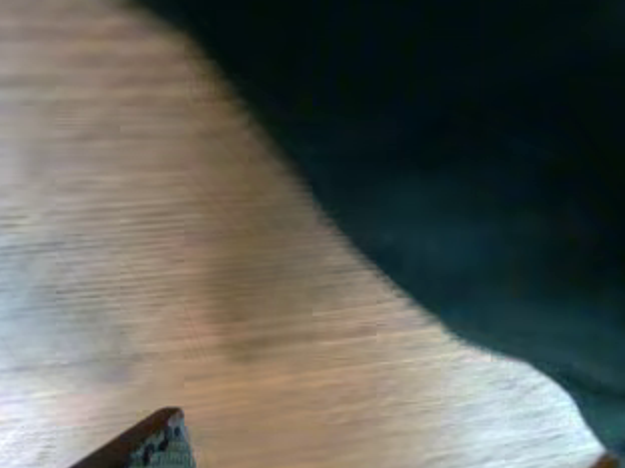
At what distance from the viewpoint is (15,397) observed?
0.111 metres

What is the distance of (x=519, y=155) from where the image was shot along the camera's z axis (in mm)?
88

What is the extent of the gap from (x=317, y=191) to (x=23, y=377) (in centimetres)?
5.4

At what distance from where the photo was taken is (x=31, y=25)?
76 millimetres

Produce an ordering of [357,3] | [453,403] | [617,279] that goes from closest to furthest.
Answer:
[357,3] → [617,279] → [453,403]

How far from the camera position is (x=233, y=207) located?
0.092 m

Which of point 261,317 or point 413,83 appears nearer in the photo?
point 413,83

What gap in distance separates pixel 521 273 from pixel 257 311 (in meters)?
0.042

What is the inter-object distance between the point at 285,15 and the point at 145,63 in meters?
0.017

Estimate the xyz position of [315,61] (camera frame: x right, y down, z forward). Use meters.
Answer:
(0.001, -0.021, 0.079)

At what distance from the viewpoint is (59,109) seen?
82mm

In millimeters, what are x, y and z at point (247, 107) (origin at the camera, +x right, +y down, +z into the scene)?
(-8, -16, 83)

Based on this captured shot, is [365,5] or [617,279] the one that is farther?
[617,279]

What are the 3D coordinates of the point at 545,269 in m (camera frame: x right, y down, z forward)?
(0.037, 0.006, 0.100)

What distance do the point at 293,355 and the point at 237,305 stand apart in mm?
14

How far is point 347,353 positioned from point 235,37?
0.187 ft

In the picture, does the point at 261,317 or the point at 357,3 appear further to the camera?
the point at 261,317

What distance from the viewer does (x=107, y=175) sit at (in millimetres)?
88

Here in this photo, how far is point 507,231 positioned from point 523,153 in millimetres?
14

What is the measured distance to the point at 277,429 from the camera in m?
0.122

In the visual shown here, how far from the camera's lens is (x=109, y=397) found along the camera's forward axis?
4.46 inches

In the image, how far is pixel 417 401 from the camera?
0.399ft

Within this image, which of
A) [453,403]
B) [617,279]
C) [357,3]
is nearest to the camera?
[357,3]
